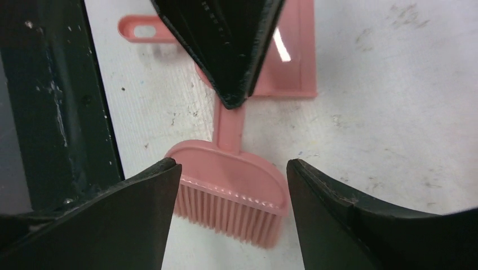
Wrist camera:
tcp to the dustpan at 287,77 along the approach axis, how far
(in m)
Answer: ~0.134 metres.
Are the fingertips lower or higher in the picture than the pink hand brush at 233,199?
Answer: Higher.
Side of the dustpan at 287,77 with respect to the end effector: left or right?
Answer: Right.
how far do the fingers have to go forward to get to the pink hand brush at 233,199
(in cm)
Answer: ~1.0 centimetres.
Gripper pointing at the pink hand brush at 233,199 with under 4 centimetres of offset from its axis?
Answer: No.
